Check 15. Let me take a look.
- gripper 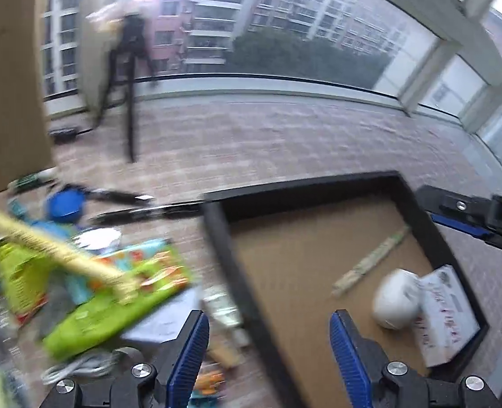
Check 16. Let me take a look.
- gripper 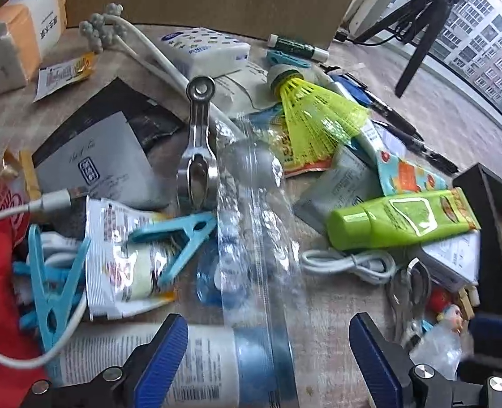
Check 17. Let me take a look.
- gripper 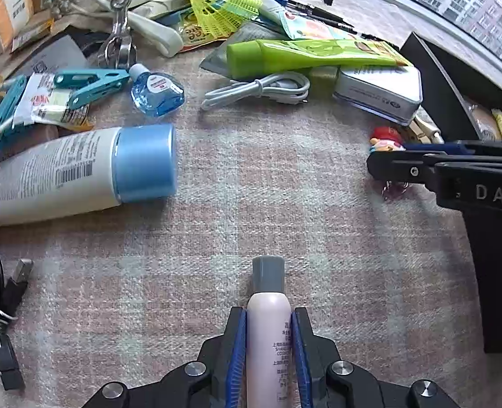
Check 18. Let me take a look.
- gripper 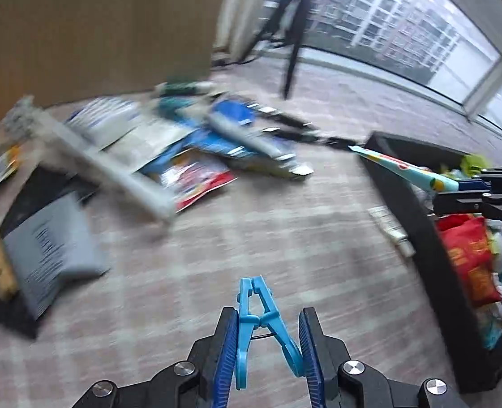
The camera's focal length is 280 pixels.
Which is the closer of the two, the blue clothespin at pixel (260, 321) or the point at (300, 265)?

the blue clothespin at pixel (260, 321)

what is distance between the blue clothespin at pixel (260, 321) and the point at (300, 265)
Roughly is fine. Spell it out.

one hundred twenty millimetres

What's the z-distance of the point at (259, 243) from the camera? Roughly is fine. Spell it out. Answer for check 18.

two hundred twenty-seven millimetres

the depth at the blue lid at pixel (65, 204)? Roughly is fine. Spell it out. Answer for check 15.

two hundred sixty-four millimetres

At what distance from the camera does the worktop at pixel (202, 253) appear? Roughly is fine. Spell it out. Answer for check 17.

one hundred thirty-three millimetres

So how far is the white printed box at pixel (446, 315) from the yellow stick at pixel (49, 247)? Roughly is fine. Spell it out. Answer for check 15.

four hundred seventy-six millimetres

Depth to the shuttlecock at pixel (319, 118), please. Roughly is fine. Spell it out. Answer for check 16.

one hundred ninety millimetres

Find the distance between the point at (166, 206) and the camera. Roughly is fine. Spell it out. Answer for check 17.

one hundred forty-one millimetres

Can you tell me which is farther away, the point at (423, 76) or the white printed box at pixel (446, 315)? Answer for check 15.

the point at (423, 76)

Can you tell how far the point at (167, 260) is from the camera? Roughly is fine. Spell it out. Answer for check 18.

one hundred ninety-nine millimetres

